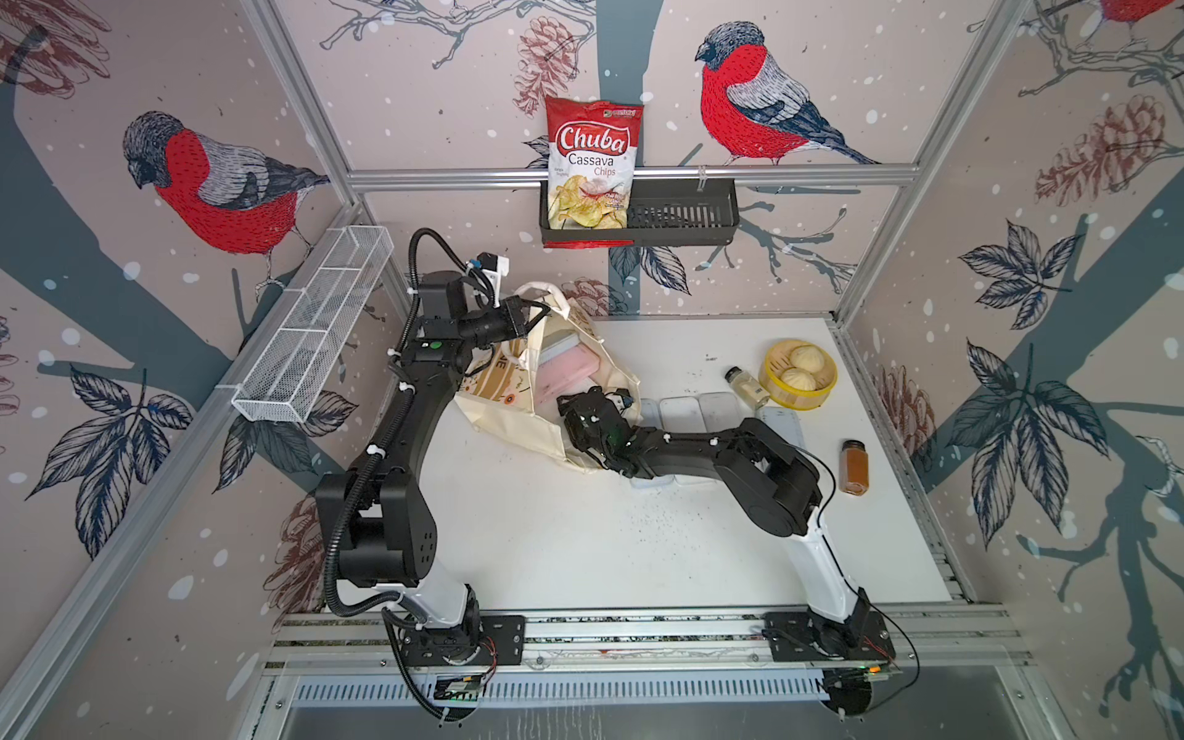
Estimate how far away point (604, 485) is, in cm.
92.6
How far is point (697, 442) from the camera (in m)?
0.63
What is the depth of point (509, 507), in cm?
89.9
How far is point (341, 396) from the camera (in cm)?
96.1
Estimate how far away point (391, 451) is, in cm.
48.0
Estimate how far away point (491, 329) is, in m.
0.72
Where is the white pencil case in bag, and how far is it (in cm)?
(576, 555), 81.2 cm
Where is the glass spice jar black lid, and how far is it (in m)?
(745, 386), 1.041 m
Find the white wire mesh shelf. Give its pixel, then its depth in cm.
(344, 283), 87.4 cm
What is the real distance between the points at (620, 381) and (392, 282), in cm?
65.5
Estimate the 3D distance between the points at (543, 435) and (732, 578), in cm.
43.1
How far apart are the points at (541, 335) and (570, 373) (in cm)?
23.3
